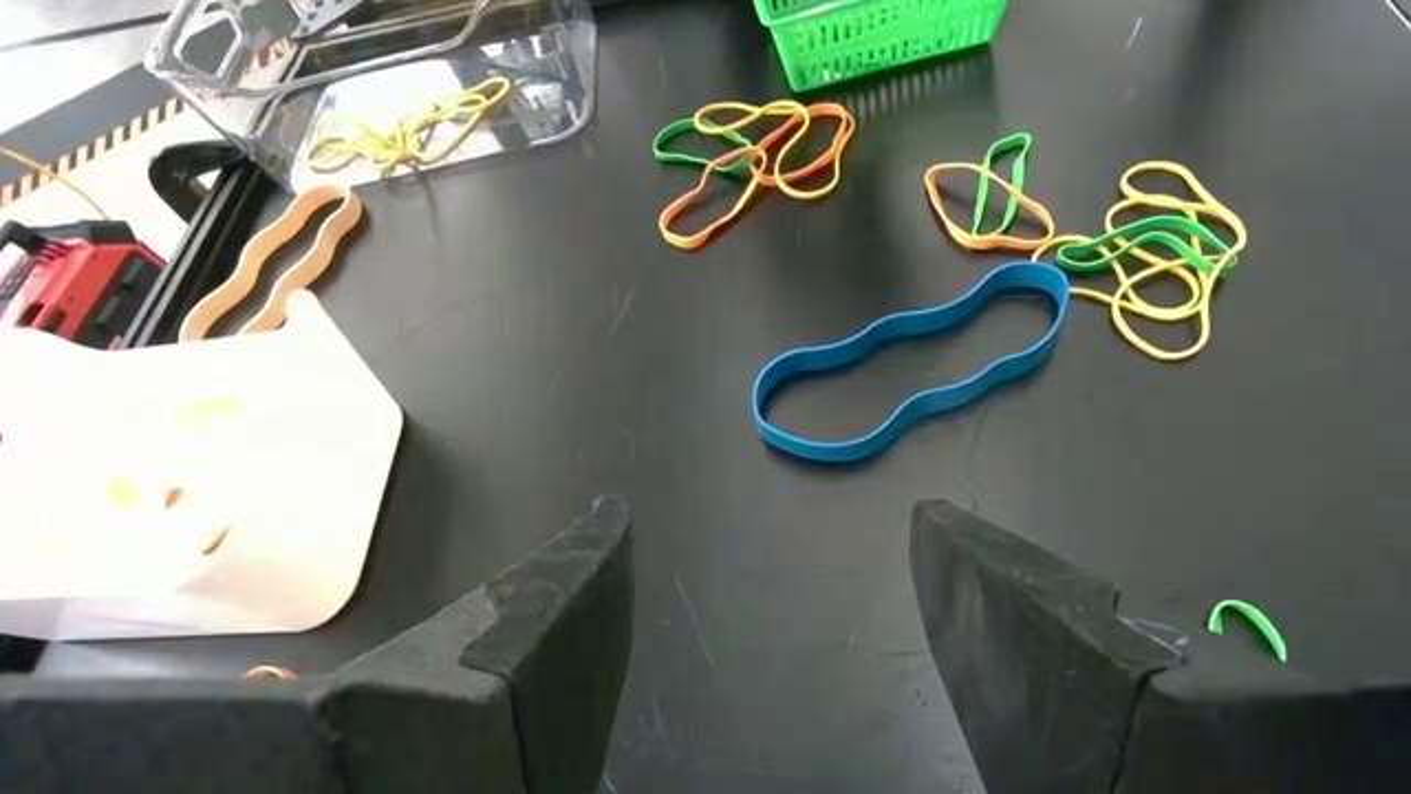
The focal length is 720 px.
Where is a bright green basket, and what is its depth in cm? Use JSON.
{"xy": [845, 40], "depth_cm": 41.6}
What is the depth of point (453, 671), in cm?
5.9
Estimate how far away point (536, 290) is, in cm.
40.2
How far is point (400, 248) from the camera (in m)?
0.447
